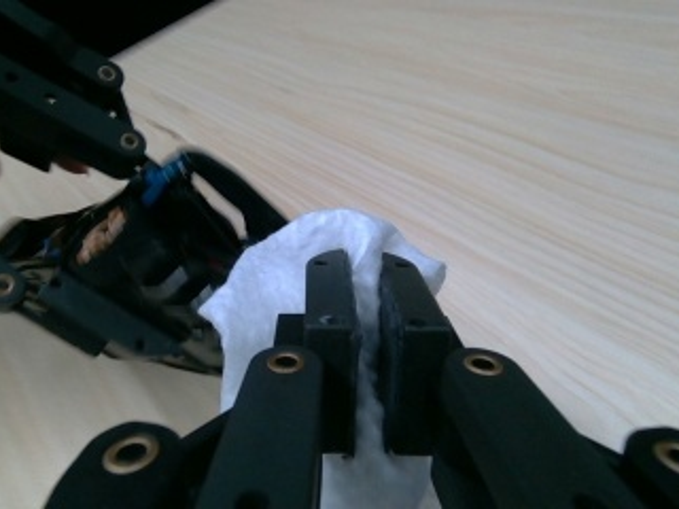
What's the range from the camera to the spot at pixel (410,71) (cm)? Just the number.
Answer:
32.1
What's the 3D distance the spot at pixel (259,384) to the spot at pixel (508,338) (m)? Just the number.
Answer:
0.139
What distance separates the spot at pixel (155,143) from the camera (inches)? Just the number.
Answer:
12.7
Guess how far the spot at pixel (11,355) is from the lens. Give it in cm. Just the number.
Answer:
21.6
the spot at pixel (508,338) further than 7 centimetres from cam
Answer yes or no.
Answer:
Yes.
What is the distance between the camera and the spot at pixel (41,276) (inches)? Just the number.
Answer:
4.7
